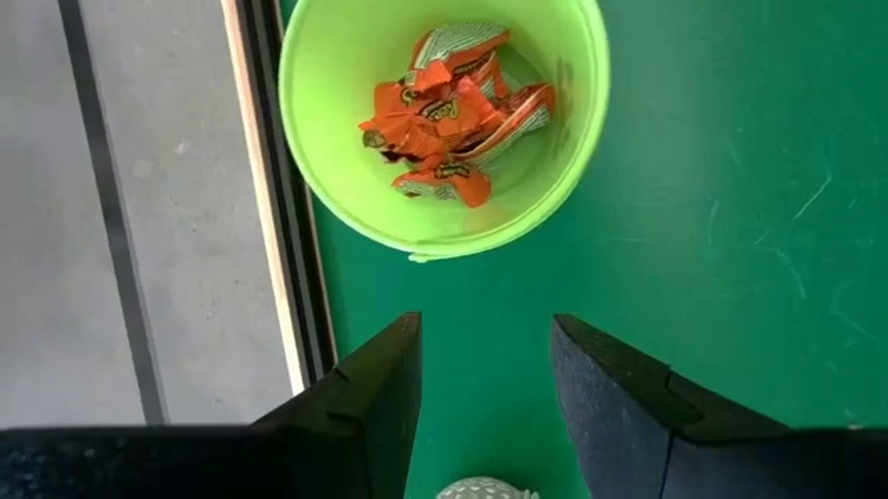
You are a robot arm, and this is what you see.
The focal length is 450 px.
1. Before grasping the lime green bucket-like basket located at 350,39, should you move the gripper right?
nope
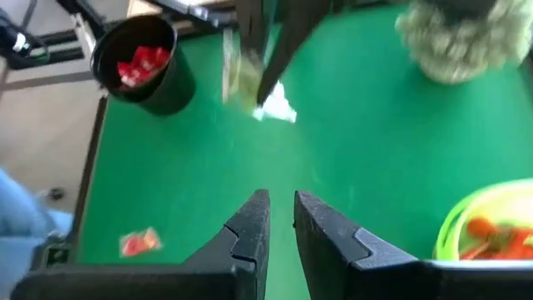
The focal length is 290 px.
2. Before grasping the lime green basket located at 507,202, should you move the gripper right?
yep
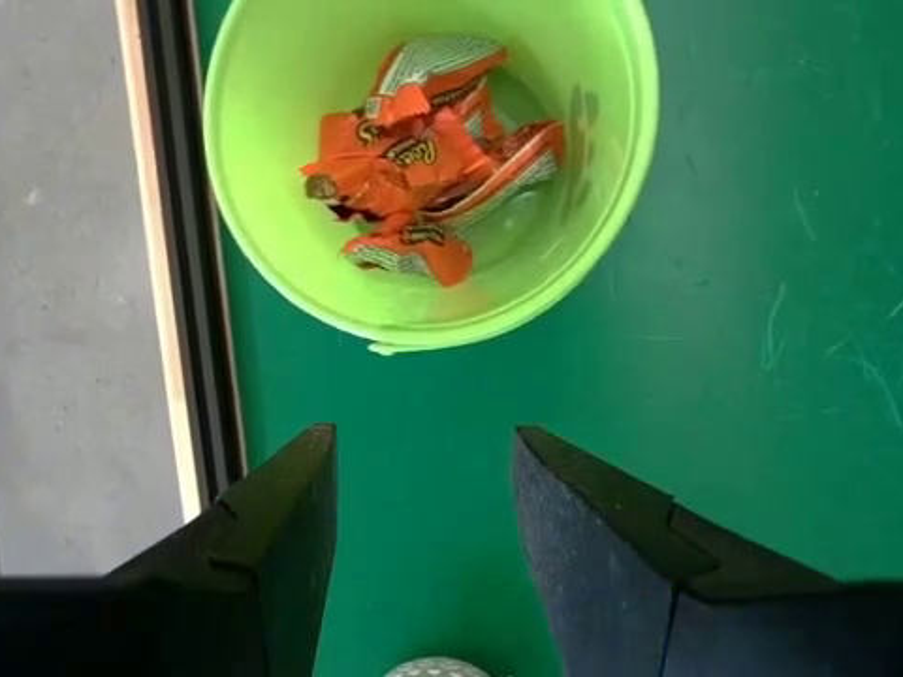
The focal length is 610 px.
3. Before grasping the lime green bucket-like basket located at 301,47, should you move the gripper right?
nope
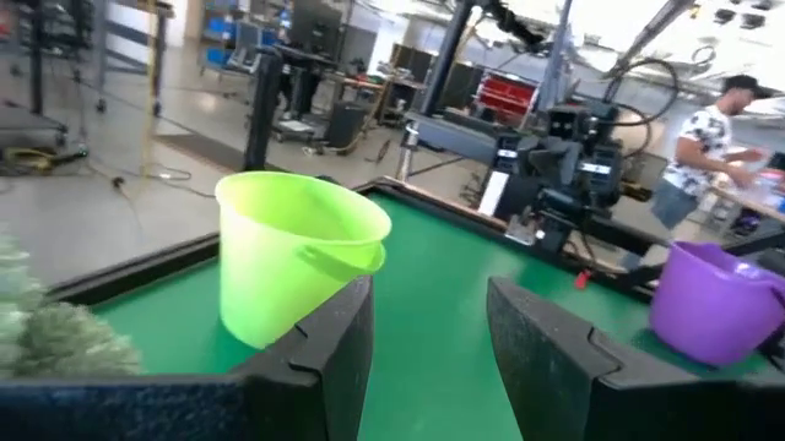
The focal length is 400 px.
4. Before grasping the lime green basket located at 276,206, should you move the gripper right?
nope
